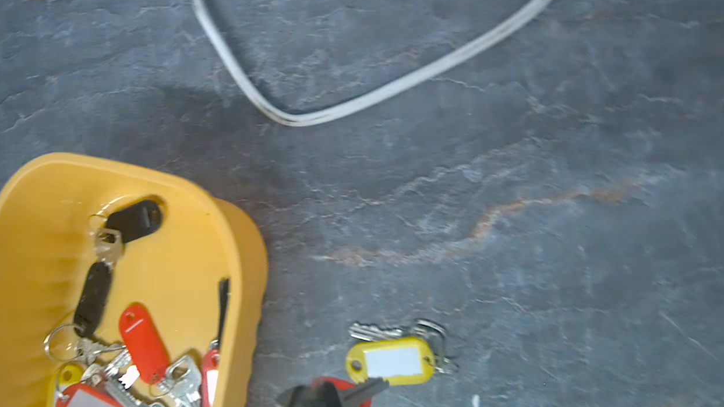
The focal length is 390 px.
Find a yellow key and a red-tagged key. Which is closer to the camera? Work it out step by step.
Yellow key: pixel (400, 361), depth ≈ 21.3 cm
Red-tagged key: pixel (136, 322), depth ≈ 26.0 cm
Depths: 21.3 < 26.0
Answer: yellow key
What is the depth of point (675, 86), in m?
0.194
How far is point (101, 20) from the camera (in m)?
0.301
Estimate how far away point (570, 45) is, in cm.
20.9
